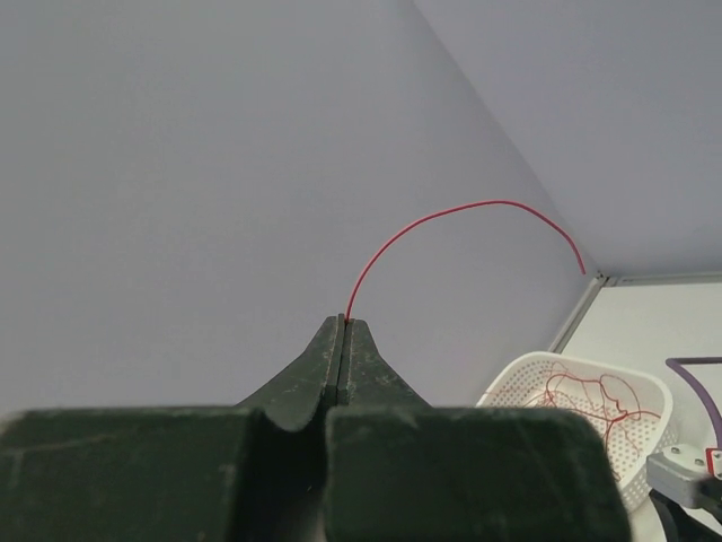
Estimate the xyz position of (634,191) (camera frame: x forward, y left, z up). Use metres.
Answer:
(0.908, -0.561, 0.178)

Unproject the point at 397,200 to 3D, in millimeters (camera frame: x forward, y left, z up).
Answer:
(843, -64, 146)

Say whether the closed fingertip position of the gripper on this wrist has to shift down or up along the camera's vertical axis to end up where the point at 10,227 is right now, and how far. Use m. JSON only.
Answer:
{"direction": "up", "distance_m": 0.079}

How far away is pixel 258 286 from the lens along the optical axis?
0.710 metres

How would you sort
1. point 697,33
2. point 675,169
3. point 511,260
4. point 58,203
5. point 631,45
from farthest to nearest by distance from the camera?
point 511,260
point 675,169
point 631,45
point 697,33
point 58,203

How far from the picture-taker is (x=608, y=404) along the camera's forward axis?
31.53 inches

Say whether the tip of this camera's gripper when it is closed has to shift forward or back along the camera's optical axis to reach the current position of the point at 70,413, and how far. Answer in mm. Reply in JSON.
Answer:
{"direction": "back", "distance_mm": 115}

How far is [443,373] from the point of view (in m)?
0.897

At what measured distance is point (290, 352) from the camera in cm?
73.0

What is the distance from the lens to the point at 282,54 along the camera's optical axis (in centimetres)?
74.1

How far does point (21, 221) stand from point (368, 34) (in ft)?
2.120

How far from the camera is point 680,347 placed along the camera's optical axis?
0.800 m

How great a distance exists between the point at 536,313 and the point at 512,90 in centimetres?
49.0

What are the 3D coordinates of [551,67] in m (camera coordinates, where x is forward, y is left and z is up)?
(0.829, -0.354, 0.398)

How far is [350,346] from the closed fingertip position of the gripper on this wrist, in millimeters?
37

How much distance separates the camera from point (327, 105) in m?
0.778

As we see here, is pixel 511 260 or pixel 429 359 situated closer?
pixel 429 359

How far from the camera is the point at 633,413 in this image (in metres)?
0.756

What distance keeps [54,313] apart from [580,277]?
107.3 centimetres

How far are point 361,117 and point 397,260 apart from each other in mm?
272

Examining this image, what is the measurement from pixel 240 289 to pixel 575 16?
71.9 centimetres

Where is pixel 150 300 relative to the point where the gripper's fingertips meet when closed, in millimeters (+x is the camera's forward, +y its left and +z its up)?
(483, 302, -18)

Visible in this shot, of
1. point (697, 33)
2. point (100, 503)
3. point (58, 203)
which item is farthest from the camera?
point (697, 33)

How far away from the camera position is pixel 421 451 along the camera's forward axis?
1.27 inches

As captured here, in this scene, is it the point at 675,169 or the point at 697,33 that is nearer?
the point at 697,33

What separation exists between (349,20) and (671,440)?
2.861ft
